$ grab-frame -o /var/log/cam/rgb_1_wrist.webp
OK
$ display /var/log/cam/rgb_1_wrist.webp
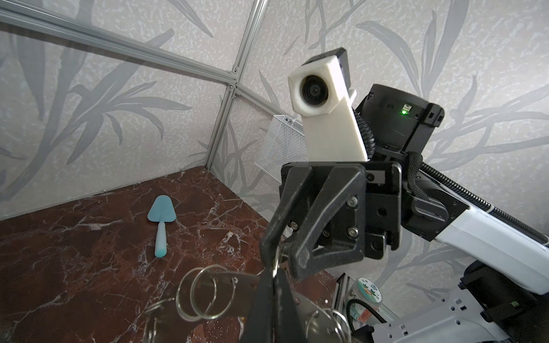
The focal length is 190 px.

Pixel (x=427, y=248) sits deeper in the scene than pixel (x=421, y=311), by 9.2 inches.
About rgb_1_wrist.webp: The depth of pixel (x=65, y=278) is 14.7 inches.
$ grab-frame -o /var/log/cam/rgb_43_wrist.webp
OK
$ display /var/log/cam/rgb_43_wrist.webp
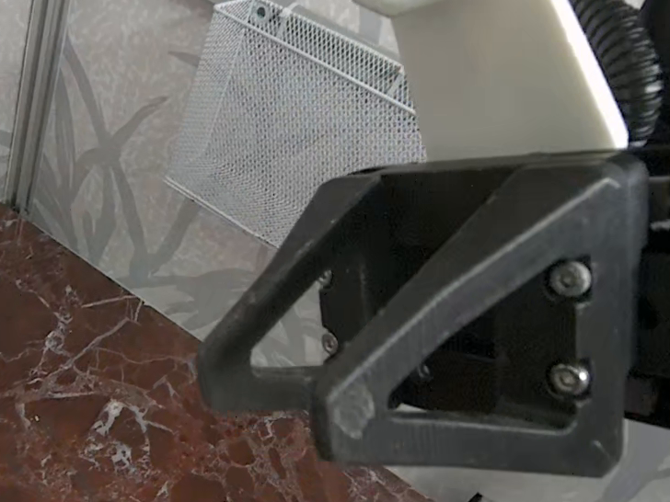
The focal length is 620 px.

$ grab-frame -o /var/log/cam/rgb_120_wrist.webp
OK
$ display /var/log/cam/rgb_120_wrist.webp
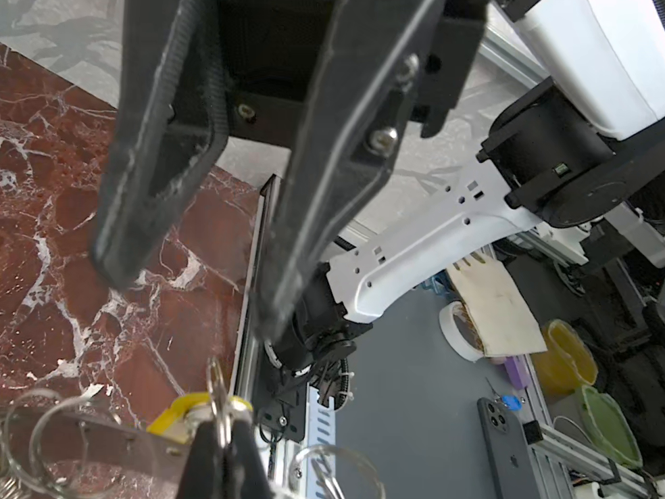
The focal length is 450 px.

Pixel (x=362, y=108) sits 3.6 inches from the camera.
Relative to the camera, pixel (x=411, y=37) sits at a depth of 3.8 inches.
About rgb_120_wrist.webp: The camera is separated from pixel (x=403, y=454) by 26.4 inches.
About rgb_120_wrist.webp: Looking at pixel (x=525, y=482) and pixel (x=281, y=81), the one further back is pixel (x=525, y=482).
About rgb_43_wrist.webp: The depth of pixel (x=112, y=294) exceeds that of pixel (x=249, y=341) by 24.2 inches.
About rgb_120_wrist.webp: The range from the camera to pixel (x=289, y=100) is 5.5 inches.
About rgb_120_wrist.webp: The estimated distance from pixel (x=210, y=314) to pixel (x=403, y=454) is 12.1 inches.
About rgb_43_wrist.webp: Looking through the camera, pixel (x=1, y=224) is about 30.0 inches away.
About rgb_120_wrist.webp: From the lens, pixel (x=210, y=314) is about 22.7 inches away.
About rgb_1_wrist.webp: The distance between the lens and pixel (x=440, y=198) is 8.6 inches.
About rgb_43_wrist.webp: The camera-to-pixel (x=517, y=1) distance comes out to 6.4 inches.
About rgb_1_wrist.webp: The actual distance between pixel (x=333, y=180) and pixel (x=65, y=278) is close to 21.3 inches.
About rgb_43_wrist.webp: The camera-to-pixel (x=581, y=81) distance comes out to 6.5 inches.
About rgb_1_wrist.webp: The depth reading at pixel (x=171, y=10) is 18.9 inches.
